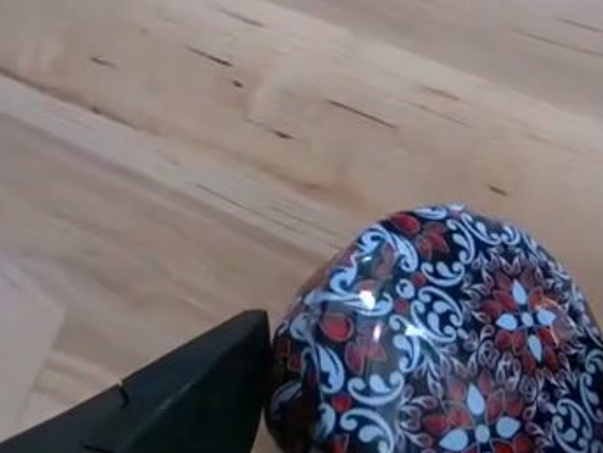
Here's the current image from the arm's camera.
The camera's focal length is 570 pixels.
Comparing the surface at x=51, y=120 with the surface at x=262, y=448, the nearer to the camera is the surface at x=262, y=448.
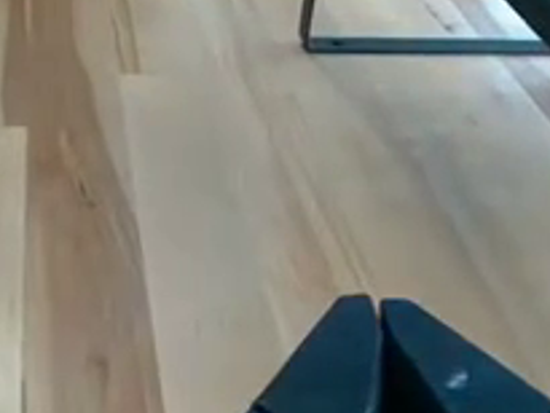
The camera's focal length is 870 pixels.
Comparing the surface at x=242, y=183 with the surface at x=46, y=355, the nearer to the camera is the surface at x=46, y=355.
